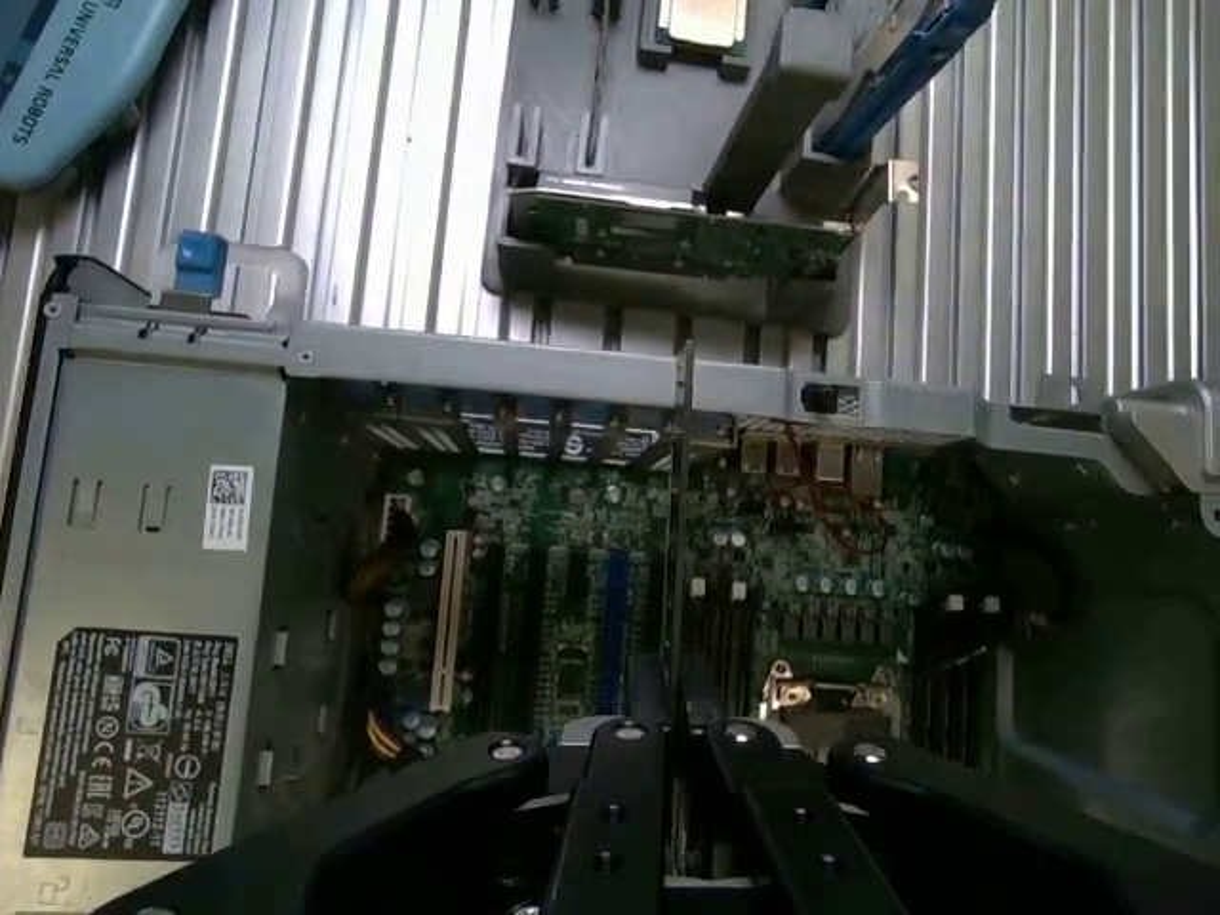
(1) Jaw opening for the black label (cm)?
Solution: 5.0 centimetres.
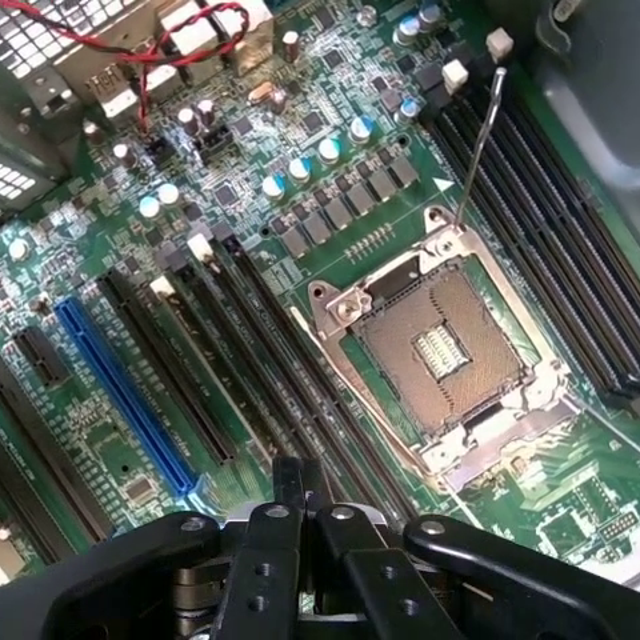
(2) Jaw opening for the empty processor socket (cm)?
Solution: 4.8 centimetres.
